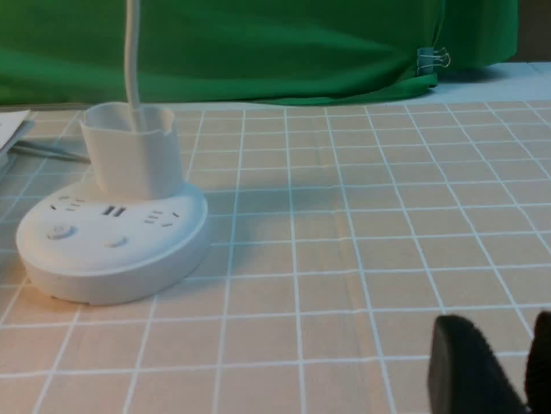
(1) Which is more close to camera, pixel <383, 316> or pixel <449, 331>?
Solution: Pixel <449, 331>.
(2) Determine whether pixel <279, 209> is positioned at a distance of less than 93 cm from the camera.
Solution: Yes.
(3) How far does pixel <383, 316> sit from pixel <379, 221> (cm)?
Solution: ~10.6 cm.
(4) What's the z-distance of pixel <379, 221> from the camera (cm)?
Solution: ~42.2 cm.
